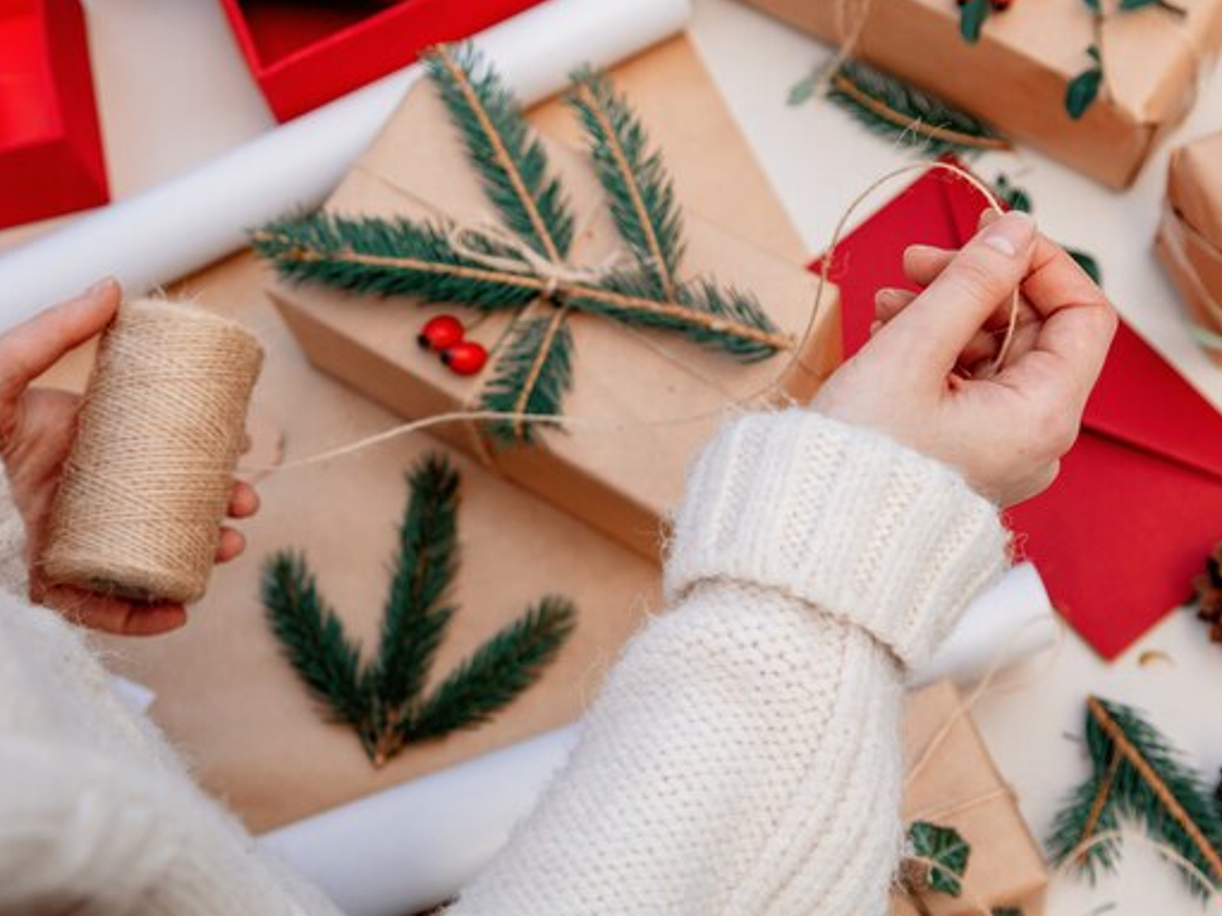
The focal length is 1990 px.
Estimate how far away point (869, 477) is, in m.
0.643
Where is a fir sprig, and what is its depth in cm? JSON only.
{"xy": [534, 245], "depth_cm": 82.7}
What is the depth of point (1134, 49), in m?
0.844
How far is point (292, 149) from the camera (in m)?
0.889
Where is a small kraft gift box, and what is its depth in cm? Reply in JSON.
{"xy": [613, 359], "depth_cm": 81.6}
